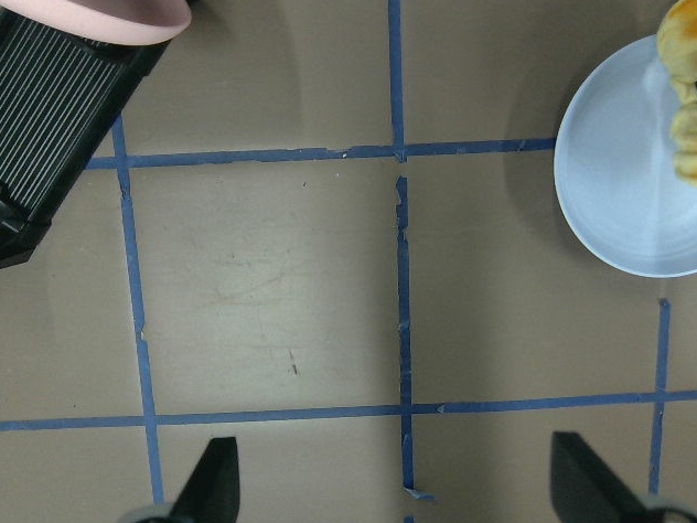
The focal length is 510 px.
Looking through the camera, the point at <153, 396> is about 48 centimeters away.
Along the camera's viewing axis, the point at <504, 470> is 50 centimeters out.
Straight-line distance, the point at <147, 376> to the point at <153, 396>: 2 centimeters.
Looking through the camera, the point at <282, 471> is about 49 centimeters away.
The 3D distance between the point at <429, 113> and the point at <524, 345> comes to 23 centimeters.
